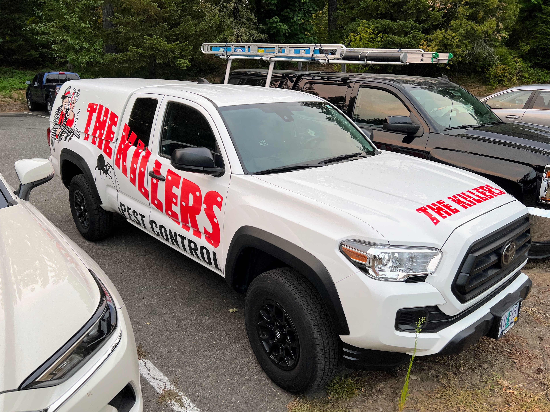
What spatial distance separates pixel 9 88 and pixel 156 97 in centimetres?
2273

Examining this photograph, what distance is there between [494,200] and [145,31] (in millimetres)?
20221

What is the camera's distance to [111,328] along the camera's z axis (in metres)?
1.85

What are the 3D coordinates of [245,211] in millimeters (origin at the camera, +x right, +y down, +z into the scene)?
(-195, 39, 2763)

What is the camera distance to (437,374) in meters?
2.80

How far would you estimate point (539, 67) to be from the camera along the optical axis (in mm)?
20240

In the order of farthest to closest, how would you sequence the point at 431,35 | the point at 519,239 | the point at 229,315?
the point at 431,35
the point at 229,315
the point at 519,239

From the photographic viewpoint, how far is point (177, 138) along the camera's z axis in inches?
139

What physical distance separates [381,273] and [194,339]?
5.64 ft

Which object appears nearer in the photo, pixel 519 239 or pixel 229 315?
pixel 519 239

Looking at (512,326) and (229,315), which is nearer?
(512,326)

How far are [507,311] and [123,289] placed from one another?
10.5ft

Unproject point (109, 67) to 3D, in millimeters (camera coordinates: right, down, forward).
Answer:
(-8632, -7244, 21778)

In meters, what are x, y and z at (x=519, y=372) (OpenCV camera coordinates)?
(1.66, 1.13, 2.79)

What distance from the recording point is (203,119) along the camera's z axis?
10.8 feet

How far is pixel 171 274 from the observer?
4.24 metres

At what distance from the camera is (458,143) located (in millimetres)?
4529

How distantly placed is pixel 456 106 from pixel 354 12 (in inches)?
734

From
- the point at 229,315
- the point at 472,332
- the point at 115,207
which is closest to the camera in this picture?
the point at 472,332

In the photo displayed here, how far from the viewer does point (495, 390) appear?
8.67 ft

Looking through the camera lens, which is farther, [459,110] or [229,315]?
[459,110]

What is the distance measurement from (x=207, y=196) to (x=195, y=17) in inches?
820

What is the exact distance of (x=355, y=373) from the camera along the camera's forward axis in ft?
9.34
